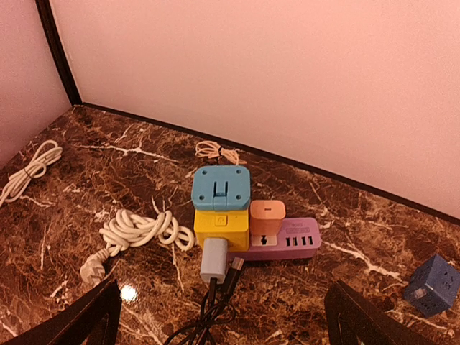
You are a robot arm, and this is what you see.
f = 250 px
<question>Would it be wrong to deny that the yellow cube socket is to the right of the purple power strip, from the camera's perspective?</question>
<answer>No</answer>
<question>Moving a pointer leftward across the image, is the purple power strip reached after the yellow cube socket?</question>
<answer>No</answer>
